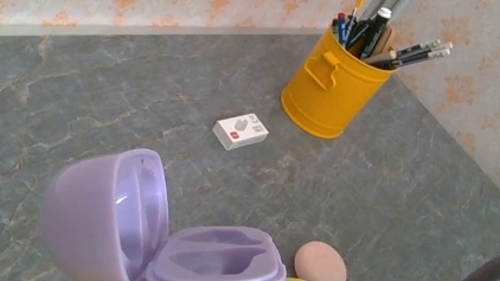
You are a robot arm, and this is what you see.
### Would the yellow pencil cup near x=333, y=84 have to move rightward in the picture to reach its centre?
No.

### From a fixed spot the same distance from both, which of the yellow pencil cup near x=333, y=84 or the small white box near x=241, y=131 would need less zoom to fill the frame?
The yellow pencil cup.

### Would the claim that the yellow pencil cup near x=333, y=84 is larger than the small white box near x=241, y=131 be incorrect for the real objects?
No.

